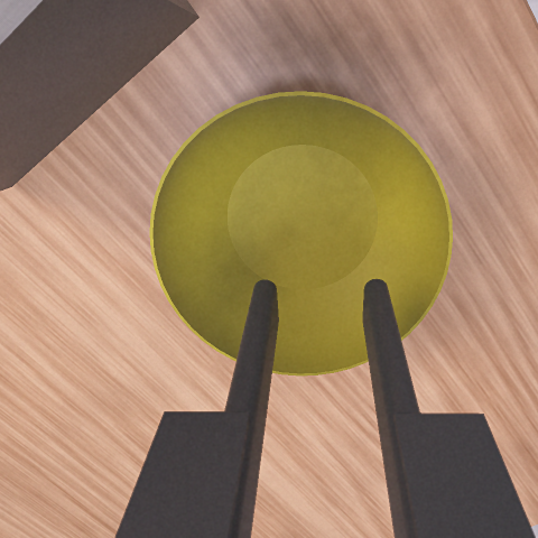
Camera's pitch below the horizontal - 66 degrees
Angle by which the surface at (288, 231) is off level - 0 degrees
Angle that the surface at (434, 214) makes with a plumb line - 17 degrees
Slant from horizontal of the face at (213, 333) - 81 degrees
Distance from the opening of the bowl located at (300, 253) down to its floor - 4.0 centimeters
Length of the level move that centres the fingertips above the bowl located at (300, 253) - 0.8 centimeters
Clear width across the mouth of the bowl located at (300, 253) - 11.3 centimeters
